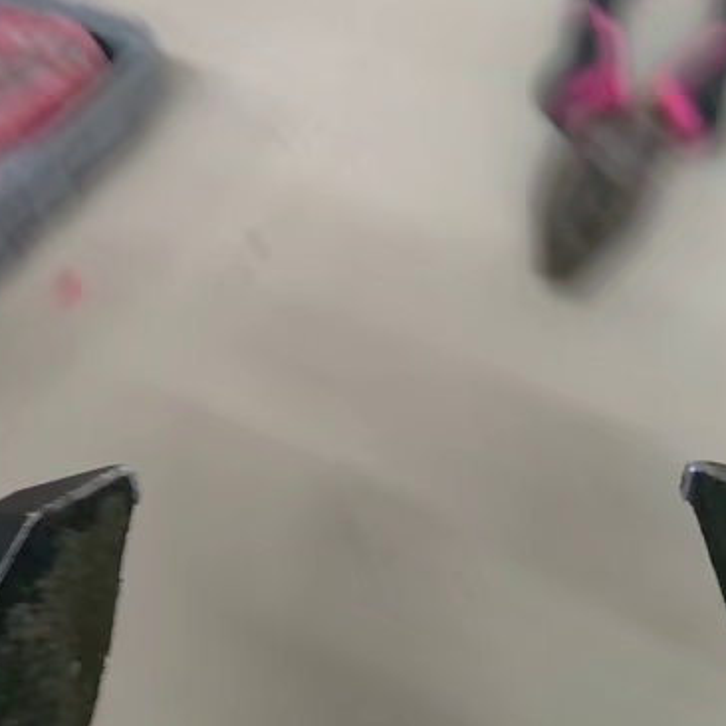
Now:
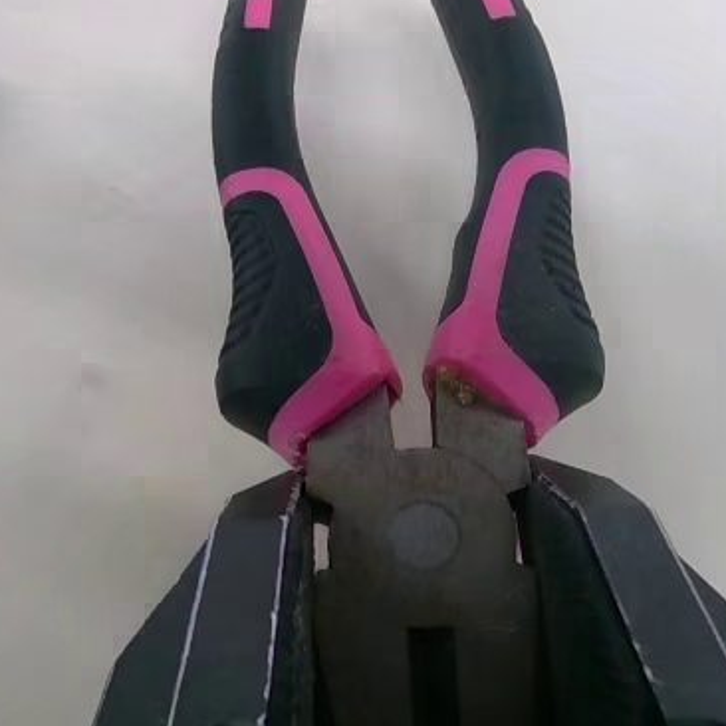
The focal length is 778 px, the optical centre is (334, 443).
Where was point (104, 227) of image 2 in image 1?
[268, 149]
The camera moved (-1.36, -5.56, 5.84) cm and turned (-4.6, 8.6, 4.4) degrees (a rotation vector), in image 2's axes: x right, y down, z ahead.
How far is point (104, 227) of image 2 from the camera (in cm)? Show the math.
In image 1: (268, 149)
Lens distortion: small
Without the rotation = (268, 149) rotated by (4.6, -8.6, -4.4) degrees = (117, 77)
Parallax in y = 77 - 227 = -150 px
Pixels from centre = 77 - 443 = -366 px
Depth = (focal length · move down - pixels from centre · move ahead) / parallax = (778 · (-5.56) - (-366) · 5.84) / (-150) = (-4325.68 - (-2137.44)) / (-150) = -2188.24 / (-150) = 14.6 cm
